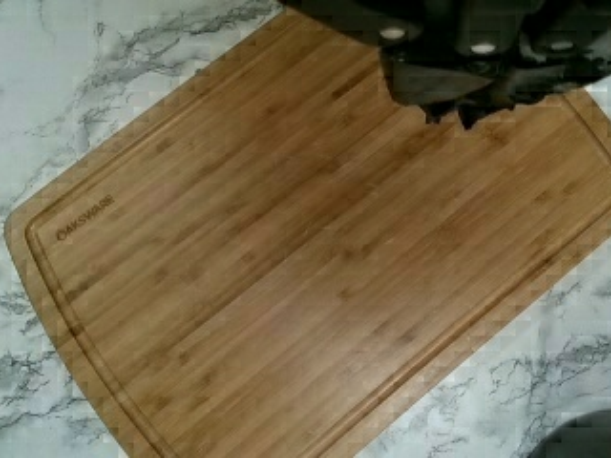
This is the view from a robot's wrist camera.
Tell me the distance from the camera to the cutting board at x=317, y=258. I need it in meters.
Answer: 0.430
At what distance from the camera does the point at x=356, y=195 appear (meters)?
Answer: 0.436
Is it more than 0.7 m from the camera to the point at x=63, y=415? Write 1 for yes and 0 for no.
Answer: 0
